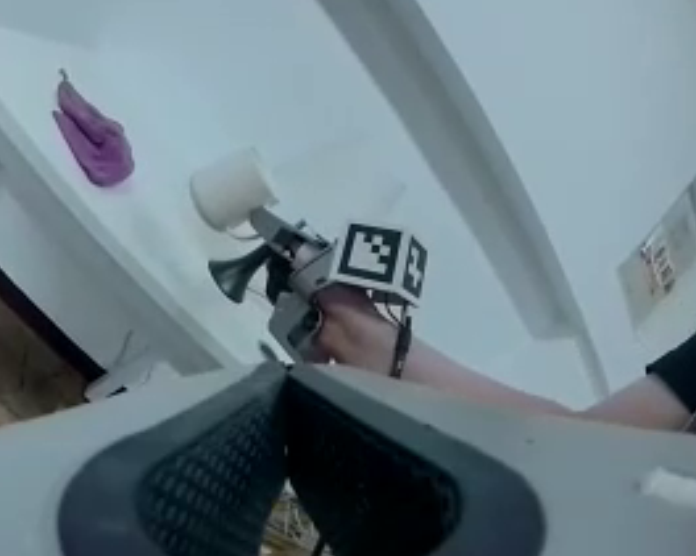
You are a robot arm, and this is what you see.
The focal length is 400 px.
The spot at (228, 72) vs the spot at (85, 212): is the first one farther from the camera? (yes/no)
Yes.
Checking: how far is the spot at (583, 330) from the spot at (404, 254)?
1.413 m.
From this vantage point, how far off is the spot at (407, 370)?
0.388 m.
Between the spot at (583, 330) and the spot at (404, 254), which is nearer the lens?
The spot at (404, 254).
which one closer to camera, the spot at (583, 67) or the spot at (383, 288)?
The spot at (383, 288).
